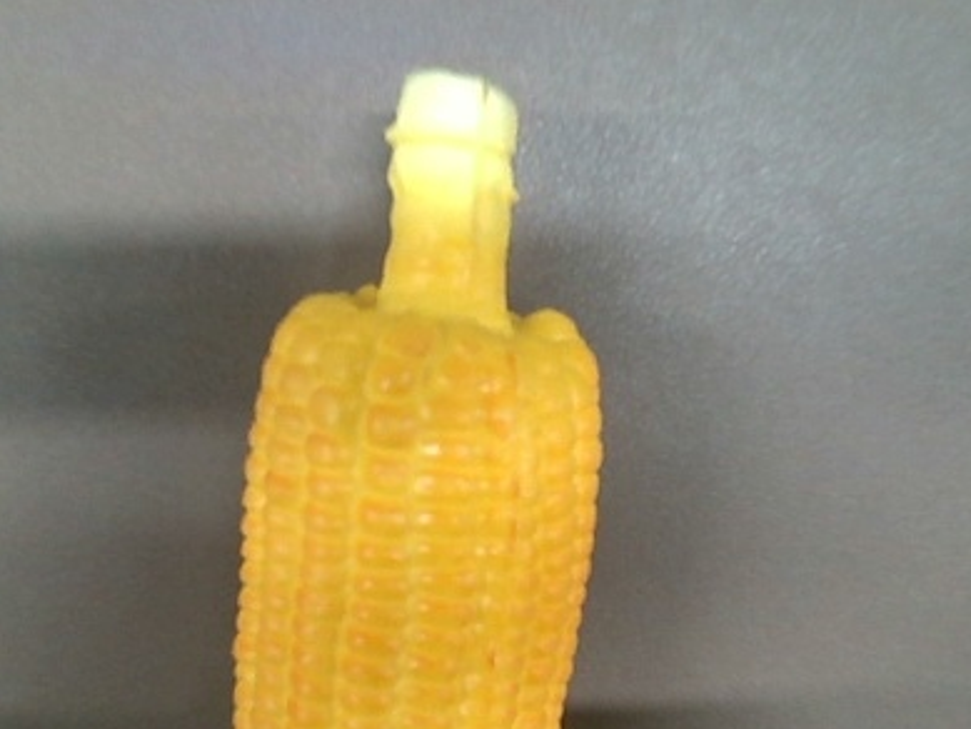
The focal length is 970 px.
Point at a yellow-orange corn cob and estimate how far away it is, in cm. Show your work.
Location: (415, 702)
Edge pixels: (243, 565), (584, 589)
Size in the image = sqrt((584 - 243)^2 + (589 - 565)^2) = 342 px
True size: about 4.5 cm
Depth = focal length * true size / size in the image = 970 * 4.5 / 342 = 12.8 cm
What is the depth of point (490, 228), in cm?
12.9
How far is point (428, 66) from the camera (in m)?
0.143
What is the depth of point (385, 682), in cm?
12.0
